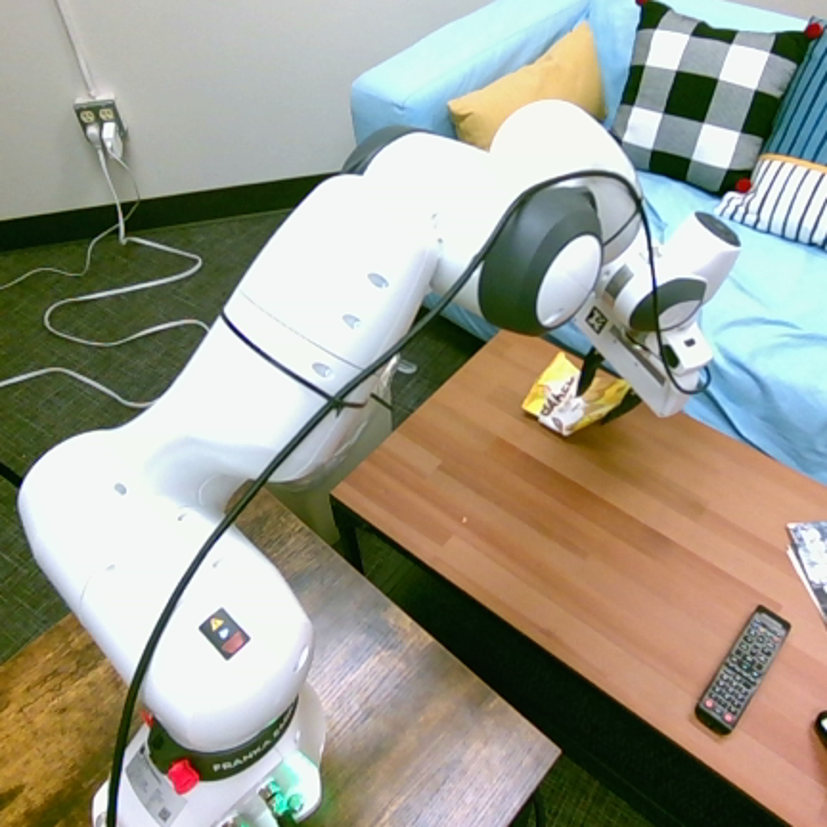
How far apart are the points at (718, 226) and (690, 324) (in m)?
0.13
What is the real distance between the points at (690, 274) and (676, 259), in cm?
2.4
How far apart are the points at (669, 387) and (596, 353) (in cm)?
13.4
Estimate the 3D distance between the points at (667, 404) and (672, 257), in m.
0.22
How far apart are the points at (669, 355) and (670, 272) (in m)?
0.15
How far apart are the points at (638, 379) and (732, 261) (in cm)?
21.1
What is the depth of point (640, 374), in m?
1.01
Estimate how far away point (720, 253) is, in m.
0.86
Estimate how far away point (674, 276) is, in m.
0.83
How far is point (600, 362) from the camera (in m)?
1.07
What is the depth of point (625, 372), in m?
1.03
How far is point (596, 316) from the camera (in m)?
1.05
